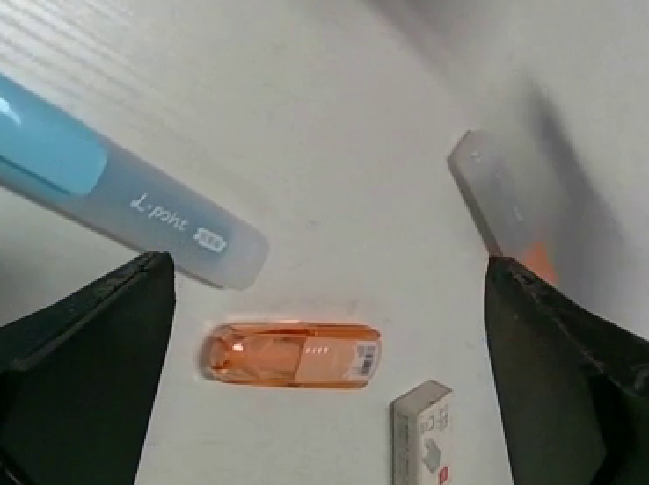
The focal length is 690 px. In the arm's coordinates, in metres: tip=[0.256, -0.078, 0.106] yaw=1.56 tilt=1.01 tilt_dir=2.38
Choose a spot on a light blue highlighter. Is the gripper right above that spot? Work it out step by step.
Light blue highlighter: pixel (85, 174)
Where the gripper would land: (129, 208)
Gap right in the image: about -0.014 m
Gap up in the image: about 0.012 m
Image right, in the arm's axes = (cos(yaw), sin(yaw)) = (cos(1.56), sin(1.56)) = (0.011, 1.000)
Image up, in the arm's axes = (-sin(yaw), cos(yaw)) = (-1.000, 0.011)
Move = gap right * image right + gap up * image up = -0.014 * (0.011, 1.000) + 0.012 * (-1.000, 0.011) = (-0.012, -0.014) m
New position = tip + move = (0.256, -0.078) + (-0.012, -0.014) = (0.244, -0.092) m
Length of the move = sqrt((-0.012)^2 + (-0.014)^2) = 0.018 m
Lined up (within 0.02 m)? 0.018 < 0.02, so yes
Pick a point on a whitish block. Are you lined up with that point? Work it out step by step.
Whitish block: pixel (421, 440)
Where the gripper would land: (129, 208)
Gap right in the image: about 0.141 m
Gap up in the image: about -0.138 m
Image right, in the arm's axes = (cos(yaw), sin(yaw)) = (cos(1.56), sin(1.56)) = (0.011, 1.000)
Image up, in the arm's axes = (-sin(yaw), cos(yaw)) = (-1.000, 0.011)
Move = gap right * image right + gap up * image up = 0.141 * (0.011, 1.000) + (-0.138) * (-1.000, 0.011) = (0.140, 0.139) m
New position = tip + move = (0.256, -0.078) + (0.140, 0.139) = (0.396, 0.061) m
Length of the move = sqrt(0.140^2 + 0.139^2) = 0.197 m
Lined up (within 0.02 m)? 0.197 >= 0.02, so no
